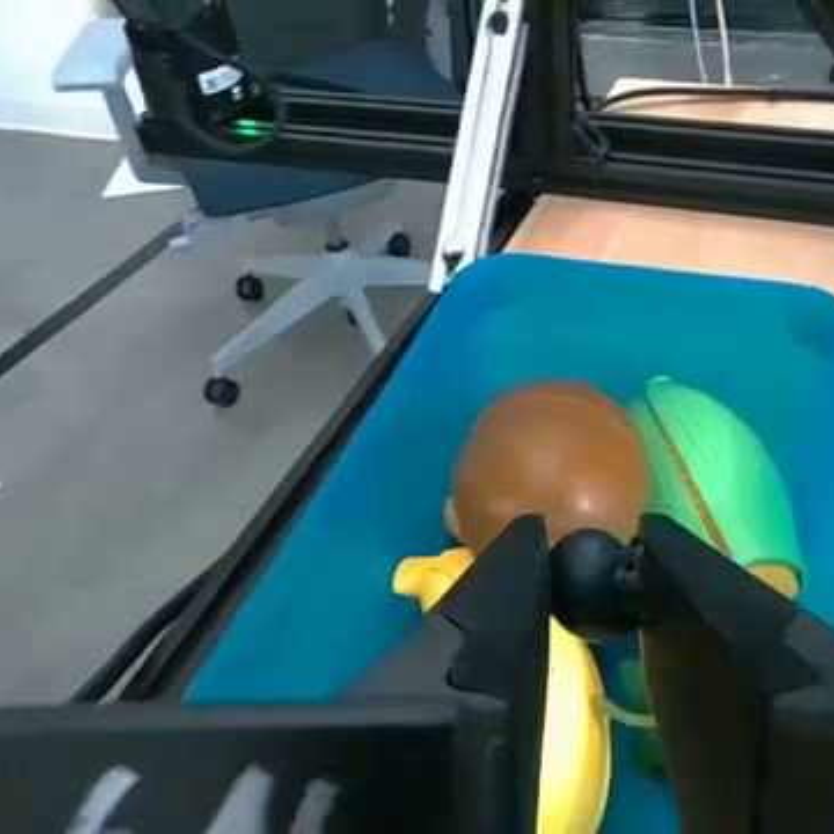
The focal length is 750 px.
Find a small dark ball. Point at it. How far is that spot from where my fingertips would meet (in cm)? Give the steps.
Where the fingertips would meet: pixel (600, 545), depth: about 10.9 cm
Small dark ball: pixel (594, 605), depth: about 10.2 cm
Ahead = object depth - fingertip depth = 10.2 - 10.9 = -0.7 cm
Right of the fingertips: about -0.2 cm
Down from the fingertips: about 0.7 cm
Distance = sqrt(ahead^2 + right^2 + down^2) = sqrt((-0.7)^2 + (-0.2)^2 + 0.7^2) = 1.0 cm
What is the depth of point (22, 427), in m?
1.581
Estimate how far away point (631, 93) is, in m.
0.506
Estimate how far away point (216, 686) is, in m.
0.146
